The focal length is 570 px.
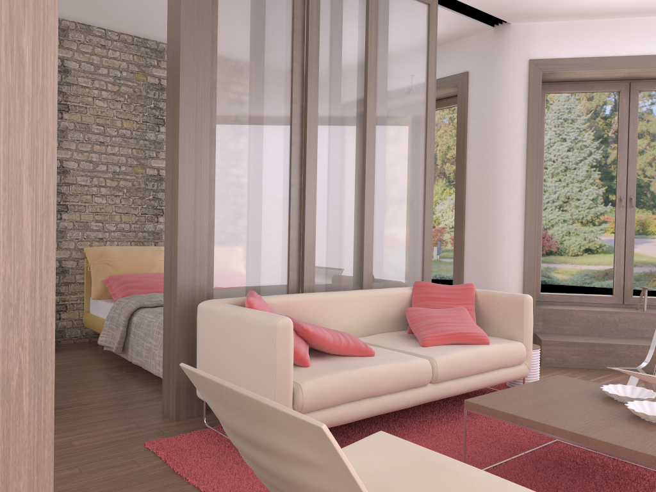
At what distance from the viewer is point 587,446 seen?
221 centimetres

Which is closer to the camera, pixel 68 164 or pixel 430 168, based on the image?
pixel 430 168

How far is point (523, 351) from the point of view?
12.9 feet

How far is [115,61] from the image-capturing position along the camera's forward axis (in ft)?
19.6

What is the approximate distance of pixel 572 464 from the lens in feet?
9.45

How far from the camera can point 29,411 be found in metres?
0.50

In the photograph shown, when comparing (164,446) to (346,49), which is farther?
(346,49)

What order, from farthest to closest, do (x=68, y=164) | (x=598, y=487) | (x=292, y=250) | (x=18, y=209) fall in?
(x=68, y=164) > (x=292, y=250) > (x=598, y=487) > (x=18, y=209)

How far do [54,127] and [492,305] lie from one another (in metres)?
4.02

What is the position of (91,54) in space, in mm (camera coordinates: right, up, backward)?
(-2415, 1956, -5811)

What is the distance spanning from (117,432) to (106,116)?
12.4ft

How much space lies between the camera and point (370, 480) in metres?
1.94

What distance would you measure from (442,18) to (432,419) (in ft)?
12.5

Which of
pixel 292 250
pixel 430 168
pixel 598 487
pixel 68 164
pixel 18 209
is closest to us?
pixel 18 209

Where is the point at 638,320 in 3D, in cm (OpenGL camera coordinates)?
(292, -70, -535)

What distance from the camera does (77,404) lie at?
148 inches

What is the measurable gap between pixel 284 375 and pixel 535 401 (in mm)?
1189

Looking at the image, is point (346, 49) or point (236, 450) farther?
point (346, 49)

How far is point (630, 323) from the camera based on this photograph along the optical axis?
537 cm

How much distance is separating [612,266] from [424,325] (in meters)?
2.91

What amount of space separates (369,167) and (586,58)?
2.60 metres

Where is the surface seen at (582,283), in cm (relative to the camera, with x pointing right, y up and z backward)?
(259, -38, -579)

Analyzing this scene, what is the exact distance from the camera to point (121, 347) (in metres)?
4.63
